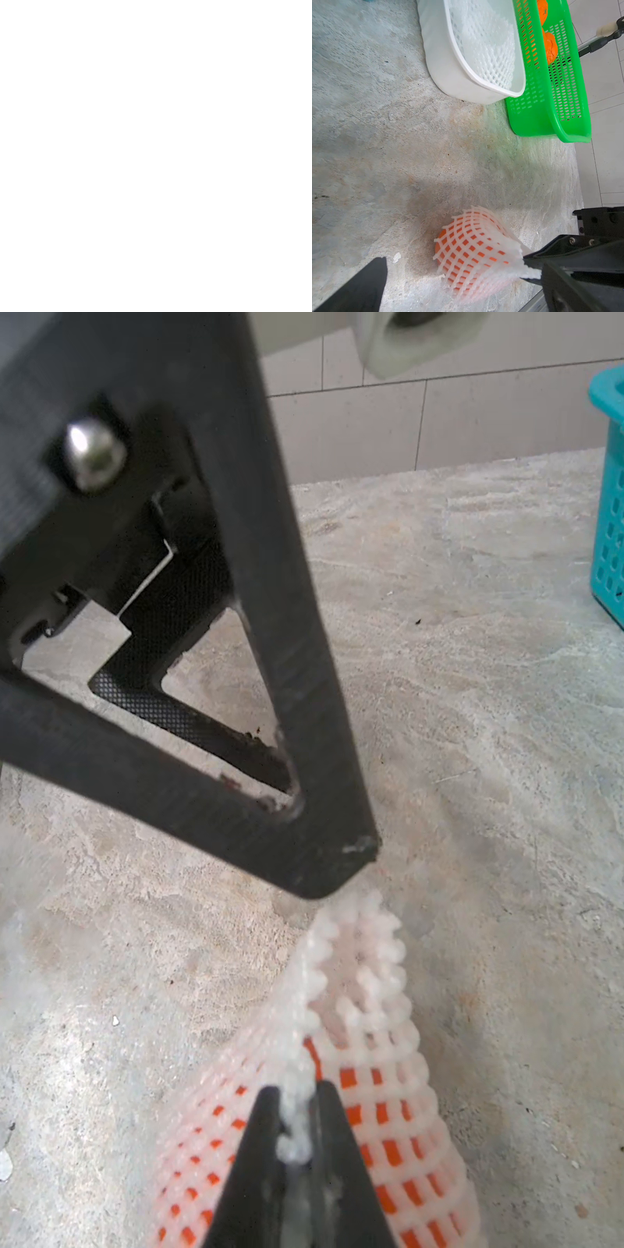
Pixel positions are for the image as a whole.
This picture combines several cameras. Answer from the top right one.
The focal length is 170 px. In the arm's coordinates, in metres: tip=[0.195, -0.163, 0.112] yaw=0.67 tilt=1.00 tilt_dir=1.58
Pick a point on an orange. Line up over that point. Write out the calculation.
Orange: pixel (440, 244)
Where the gripper would land: (392, 241)
Gap right in the image ~ 0.040 m
Gap up in the image ~ -0.005 m
Image right, in the arm's axes = (cos(yaw), sin(yaw)) = (cos(0.67), sin(0.67)) = (0.784, 0.621)
Image up, in the arm's axes = (-sin(yaw), cos(yaw)) = (-0.621, 0.784)
Move = gap right * image right + gap up * image up = 0.040 * (0.784, 0.621) + (-0.005) * (-0.621, 0.784) = (0.034, 0.021) m
New position = tip + move = (0.195, -0.163) + (0.034, 0.021) = (0.229, -0.142) m
Length of the move = sqrt(0.034**2 + 0.021**2) = 0.040 m
Lined up before the move (within 0.02 m)? 0.040 >= 0.02, so no
